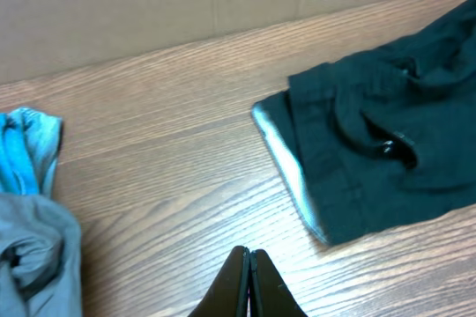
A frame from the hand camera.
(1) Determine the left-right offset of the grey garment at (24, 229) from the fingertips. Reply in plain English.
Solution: Measured left/right from the fingertips, the grey garment at (24, 229) sits 6.8 in left.
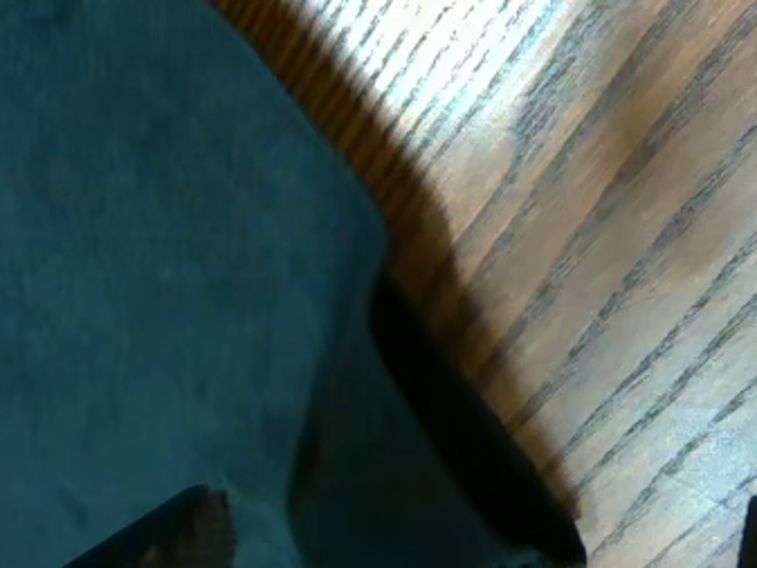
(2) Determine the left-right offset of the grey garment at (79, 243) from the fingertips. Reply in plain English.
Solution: Measured left/right from the fingertips, the grey garment at (79, 243) sits 3.1 in left.
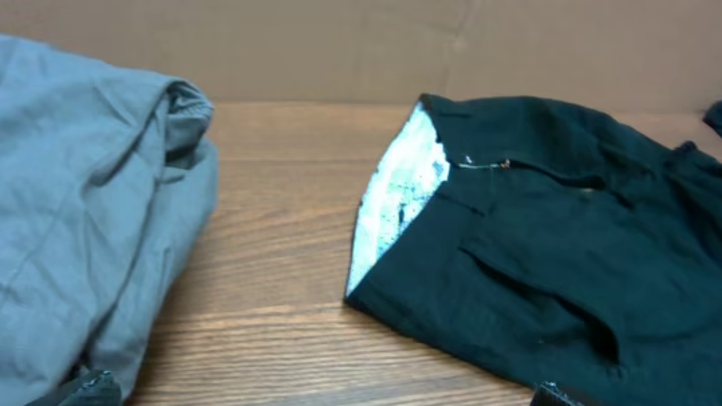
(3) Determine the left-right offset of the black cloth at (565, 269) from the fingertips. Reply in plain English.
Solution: Measured left/right from the fingertips, the black cloth at (565, 269) sits 7.3 in right.
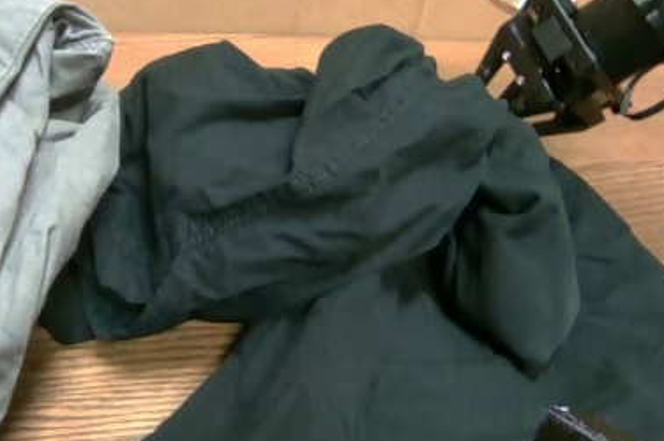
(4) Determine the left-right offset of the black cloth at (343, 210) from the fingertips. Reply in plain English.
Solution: Measured left/right from the fingertips, the black cloth at (343, 210) sits 1.3 in right.
